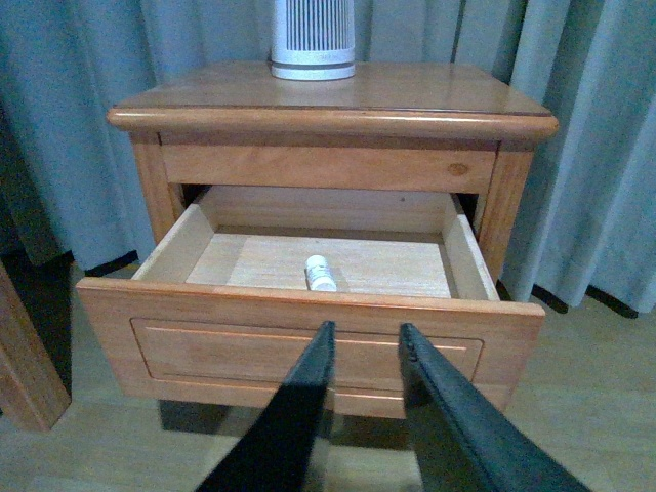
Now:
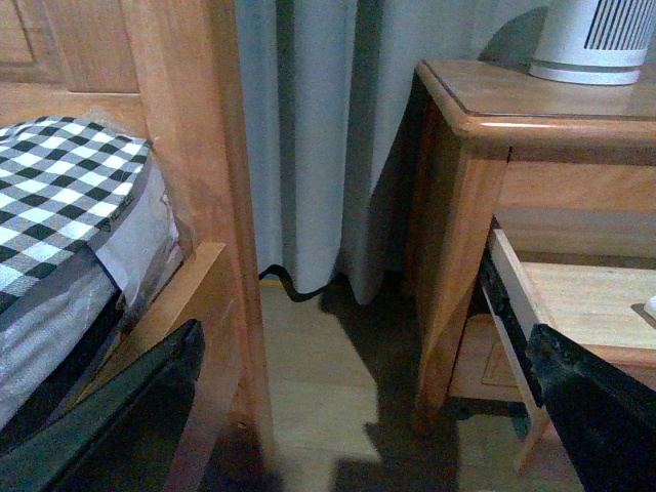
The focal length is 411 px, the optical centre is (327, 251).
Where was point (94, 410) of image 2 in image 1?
on the gripper
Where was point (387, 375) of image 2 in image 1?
hidden
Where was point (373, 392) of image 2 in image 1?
hidden
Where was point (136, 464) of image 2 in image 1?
on the gripper
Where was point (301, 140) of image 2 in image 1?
hidden
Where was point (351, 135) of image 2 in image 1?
hidden
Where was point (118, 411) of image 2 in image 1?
on the gripper
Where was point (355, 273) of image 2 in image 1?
hidden
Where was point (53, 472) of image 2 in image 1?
on the gripper
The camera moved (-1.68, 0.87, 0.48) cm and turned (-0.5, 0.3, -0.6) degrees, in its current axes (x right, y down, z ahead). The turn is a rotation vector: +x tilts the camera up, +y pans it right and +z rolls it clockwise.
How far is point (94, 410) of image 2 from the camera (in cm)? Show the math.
Match in image 1: it moves with the camera, so can't triangulate
Estimated depth ≈ 6.9 cm
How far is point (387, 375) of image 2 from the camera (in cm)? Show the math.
Match in image 1: hidden, so can't triangulate
Estimated depth ≈ 73.5 cm
